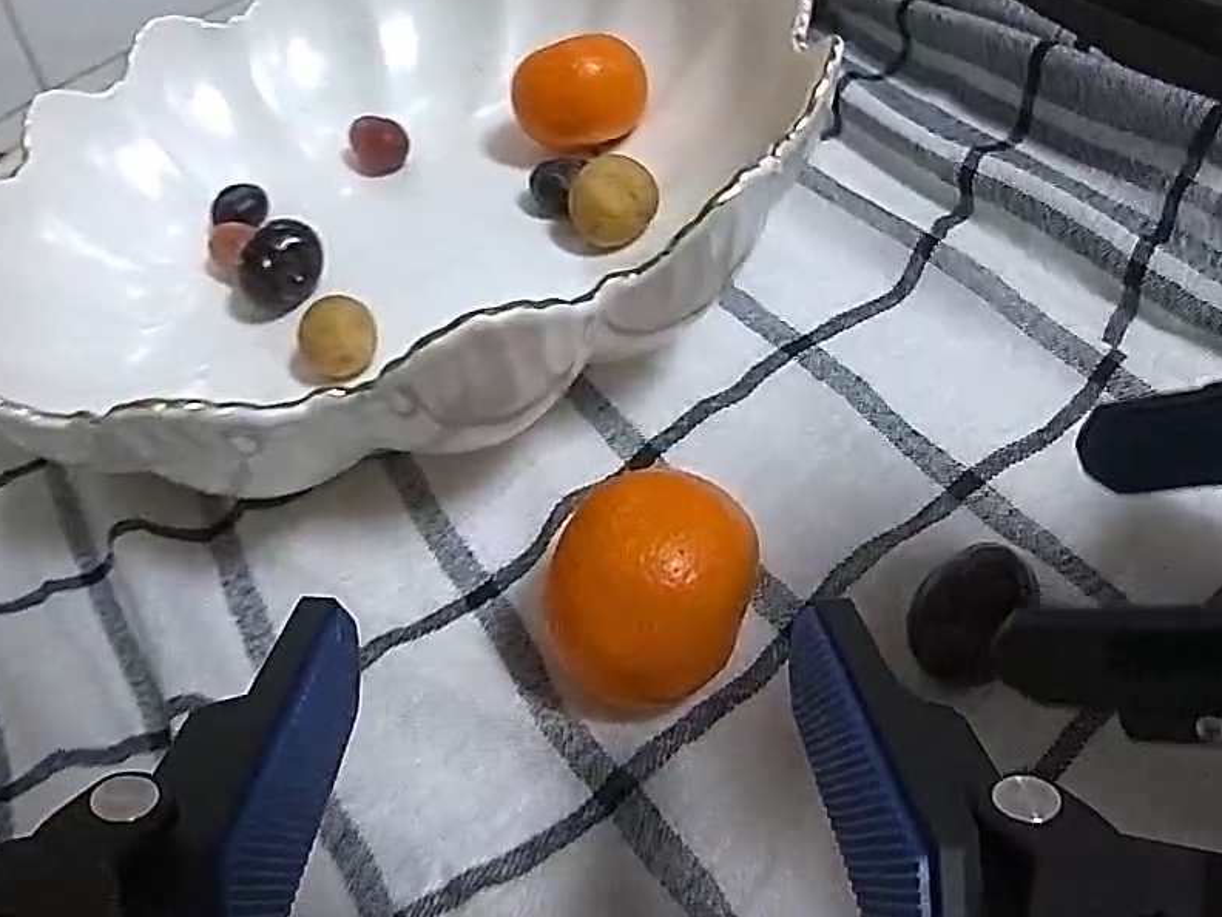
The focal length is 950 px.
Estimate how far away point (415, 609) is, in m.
0.21
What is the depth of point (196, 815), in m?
0.08
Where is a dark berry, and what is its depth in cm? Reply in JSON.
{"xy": [278, 267], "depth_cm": 27.3}
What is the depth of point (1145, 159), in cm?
24.8
